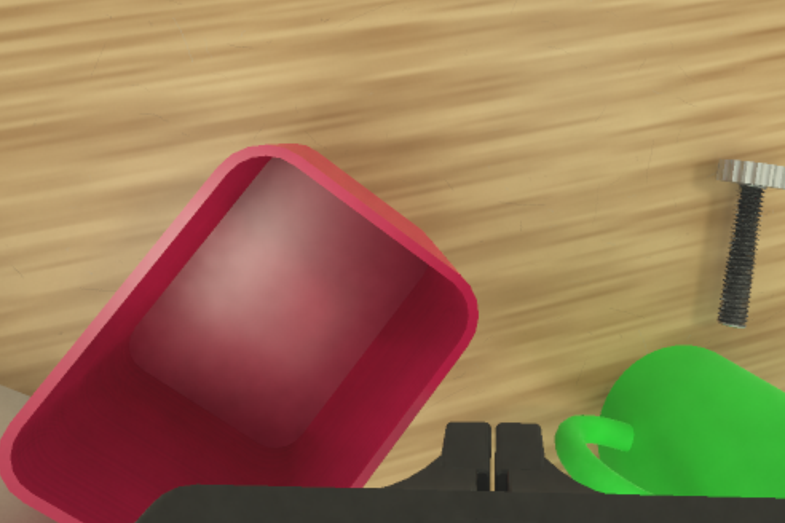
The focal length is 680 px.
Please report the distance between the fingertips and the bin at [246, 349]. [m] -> Roughly 0.133 meters.
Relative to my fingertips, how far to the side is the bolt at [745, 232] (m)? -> My estimate is 0.099 meters to the right.
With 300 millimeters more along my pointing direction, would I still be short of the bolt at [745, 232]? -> no
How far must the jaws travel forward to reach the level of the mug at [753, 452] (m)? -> Estimated 0.051 meters.
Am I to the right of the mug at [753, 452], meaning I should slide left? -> no
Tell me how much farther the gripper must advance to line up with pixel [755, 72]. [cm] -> 14.8 centimeters from the fingertips.
